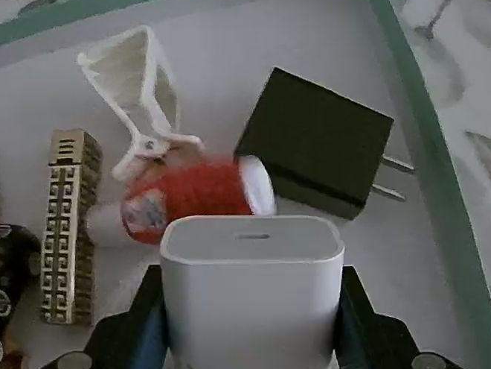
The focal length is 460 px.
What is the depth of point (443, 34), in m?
0.210
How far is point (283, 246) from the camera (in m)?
0.102
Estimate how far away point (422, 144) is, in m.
0.178
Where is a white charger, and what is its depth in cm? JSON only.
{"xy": [251, 289], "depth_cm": 9.7}
